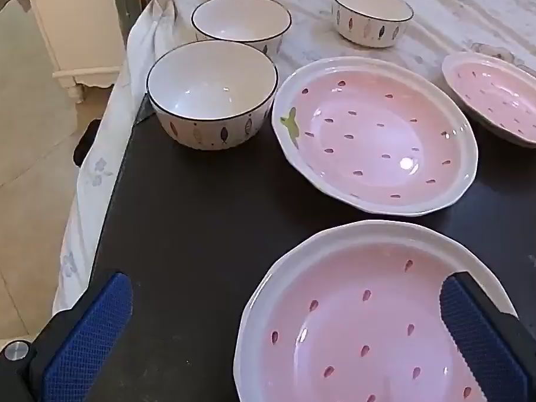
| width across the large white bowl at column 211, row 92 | 10.6 cm |
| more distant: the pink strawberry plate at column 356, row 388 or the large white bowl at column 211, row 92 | the large white bowl |
